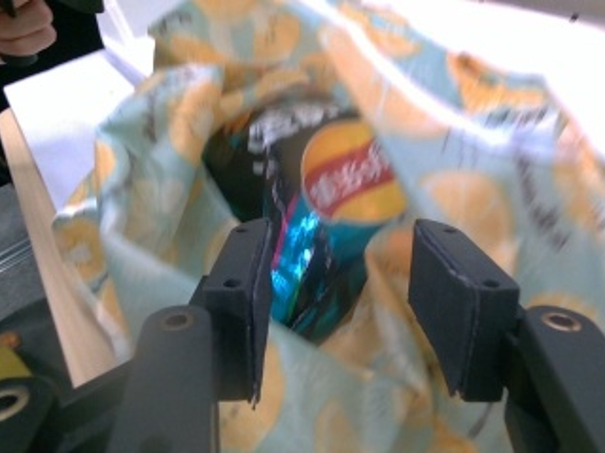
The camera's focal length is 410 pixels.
> From the camera, how far is the packet located at (331, 210)?
The depth is 0.175 meters.
> Please report the distance between the lens and the spot at pixel (479, 336).
Its depth is about 0.072 meters.
> What's the depth of the spot at pixel (547, 336) in this frame?
The camera is 0.063 meters from the spot at pixel (547, 336).
> Find which of the spot at pixel (51, 112) and the spot at pixel (305, 170) lies farther from the camera.
The farther one is the spot at pixel (51, 112).
> Depth of the spot at pixel (518, 416) from the viewer?
Depth: 0.067 meters.
> Judging from the image, how far is the spot at pixel (477, 301) from the packet located at (331, 210)?
Close to 0.108 meters.
